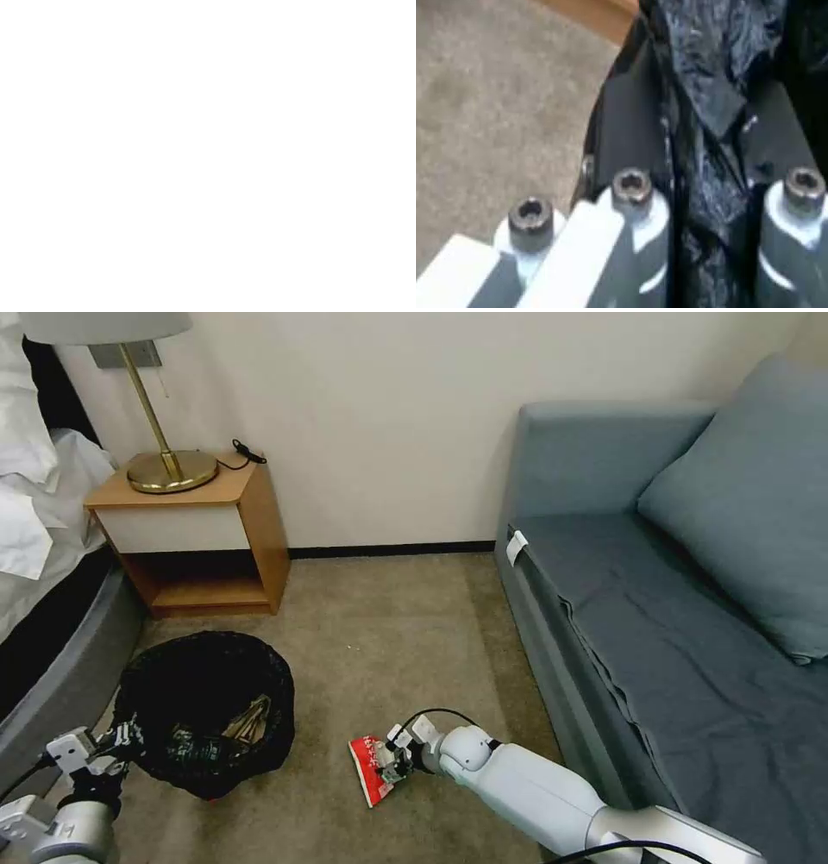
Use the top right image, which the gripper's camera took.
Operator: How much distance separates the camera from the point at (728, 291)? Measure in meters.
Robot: 0.10 meters.
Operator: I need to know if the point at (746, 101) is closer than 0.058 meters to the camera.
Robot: No.
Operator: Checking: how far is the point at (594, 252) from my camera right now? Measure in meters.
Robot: 0.08 meters.
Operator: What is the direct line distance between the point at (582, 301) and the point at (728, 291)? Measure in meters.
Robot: 0.03 meters.
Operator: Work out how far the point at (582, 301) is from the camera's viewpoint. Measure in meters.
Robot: 0.07 meters.
